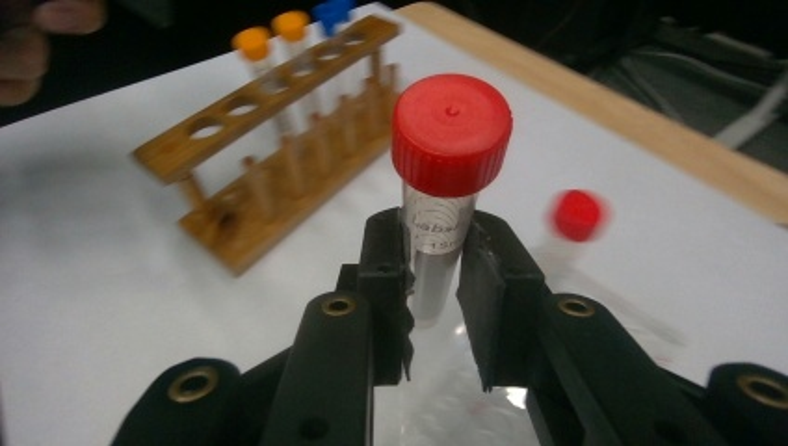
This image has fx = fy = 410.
(1) in this photo, which way does the red-capped test tube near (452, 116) have to slide to end up at the orange cap near (249, 41): right or left?
Solution: left
(2) Is the orange cap near (249, 41) wider than what fits between fingers that open to 4 centimeters? Return a boolean.
Solution: false
(3) Toward the red-capped test tube, does the orange cap near (249, 41) need to move up or down in the image?
Solution: down
(4) What is the depth of the red-capped test tube relative to the orange cap near (249, 41), as seen from the camera: farther or closer?
Solution: closer
